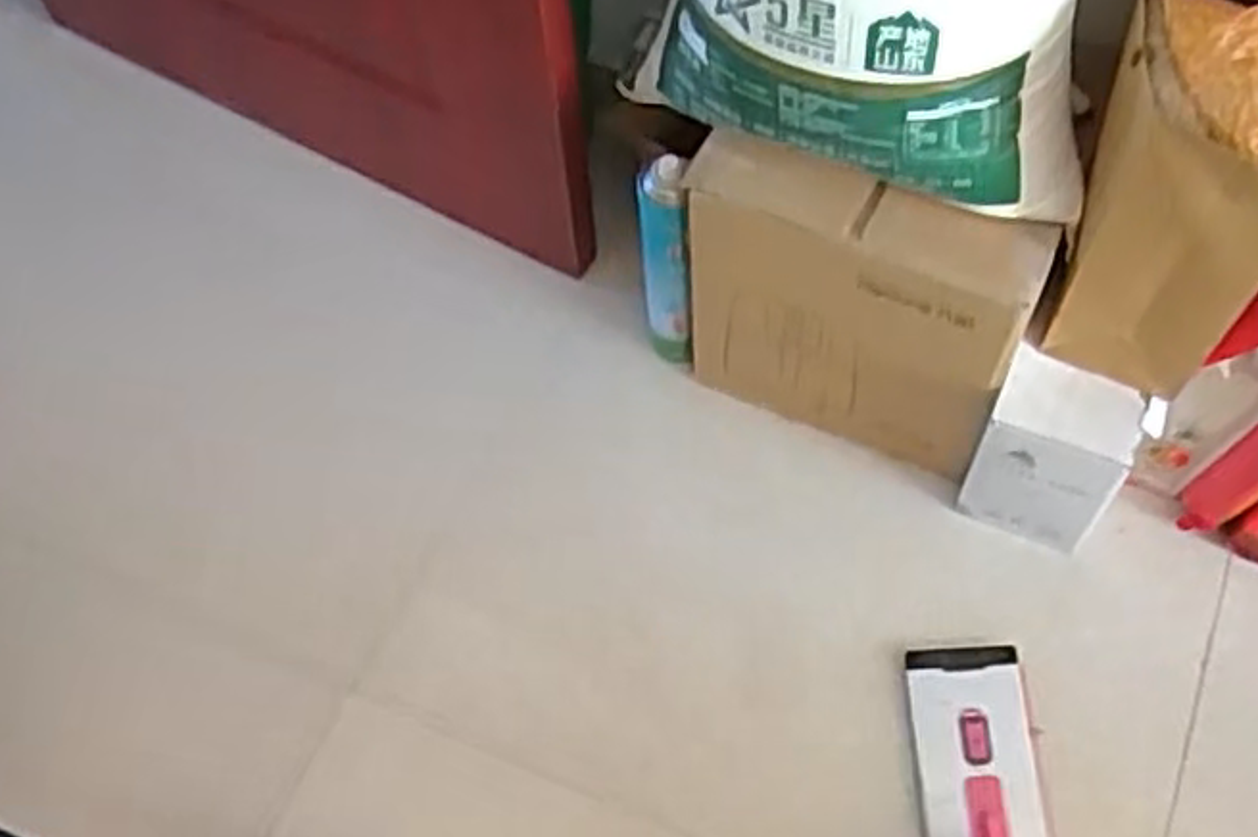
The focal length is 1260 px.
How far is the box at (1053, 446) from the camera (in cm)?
130.9
